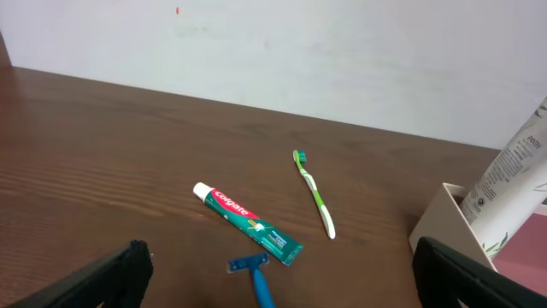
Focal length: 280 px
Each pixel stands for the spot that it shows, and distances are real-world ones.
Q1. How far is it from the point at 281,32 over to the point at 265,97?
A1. The distance is about 0.14 metres.

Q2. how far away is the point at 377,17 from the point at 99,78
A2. That's roughly 0.58 metres.

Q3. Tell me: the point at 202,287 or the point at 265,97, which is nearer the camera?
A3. That's the point at 202,287.

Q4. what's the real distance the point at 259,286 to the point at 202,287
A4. I get 0.05 metres.

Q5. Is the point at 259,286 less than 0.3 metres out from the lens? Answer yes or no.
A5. Yes.

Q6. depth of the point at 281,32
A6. It's about 0.53 metres away.

